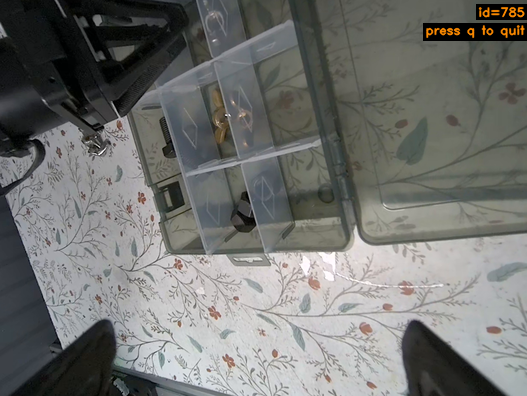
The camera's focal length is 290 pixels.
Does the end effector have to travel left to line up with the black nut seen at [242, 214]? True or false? true
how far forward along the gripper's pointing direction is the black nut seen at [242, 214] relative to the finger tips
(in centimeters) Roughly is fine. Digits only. 17
